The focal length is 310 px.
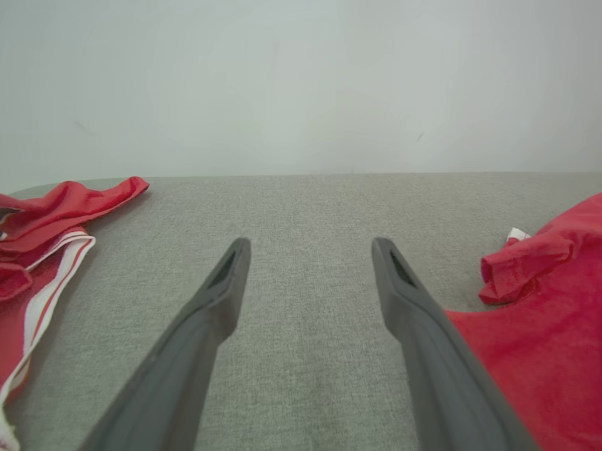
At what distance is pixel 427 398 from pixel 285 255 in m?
0.179

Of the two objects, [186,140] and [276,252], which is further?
[186,140]

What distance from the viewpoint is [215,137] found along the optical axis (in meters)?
0.497

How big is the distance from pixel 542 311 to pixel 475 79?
1.472 feet

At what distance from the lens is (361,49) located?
1.472 ft

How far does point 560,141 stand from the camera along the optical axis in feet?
1.850

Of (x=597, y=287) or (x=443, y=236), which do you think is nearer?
(x=597, y=287)

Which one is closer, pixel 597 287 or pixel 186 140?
pixel 597 287

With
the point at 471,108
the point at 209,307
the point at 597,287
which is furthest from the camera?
the point at 471,108

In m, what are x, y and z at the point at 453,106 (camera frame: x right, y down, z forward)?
(0.260, -0.204, 0.510)

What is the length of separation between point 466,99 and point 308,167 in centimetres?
29.3

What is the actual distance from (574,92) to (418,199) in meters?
0.462

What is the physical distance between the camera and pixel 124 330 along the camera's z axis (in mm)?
183

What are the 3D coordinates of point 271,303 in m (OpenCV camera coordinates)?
(-0.019, 0.050, 0.199)

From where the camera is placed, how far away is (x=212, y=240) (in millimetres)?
255

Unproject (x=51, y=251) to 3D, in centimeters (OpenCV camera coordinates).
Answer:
(-17.9, 1.9, 21.7)

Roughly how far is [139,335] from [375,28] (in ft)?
1.579

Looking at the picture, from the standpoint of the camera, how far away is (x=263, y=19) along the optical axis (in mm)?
415

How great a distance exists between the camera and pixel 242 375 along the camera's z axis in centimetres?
16.2

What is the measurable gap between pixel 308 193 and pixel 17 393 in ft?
0.866

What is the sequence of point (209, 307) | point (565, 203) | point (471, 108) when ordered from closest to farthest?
point (209, 307)
point (565, 203)
point (471, 108)

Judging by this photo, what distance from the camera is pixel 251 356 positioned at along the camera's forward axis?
170 millimetres

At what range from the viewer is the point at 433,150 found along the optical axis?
55.2cm
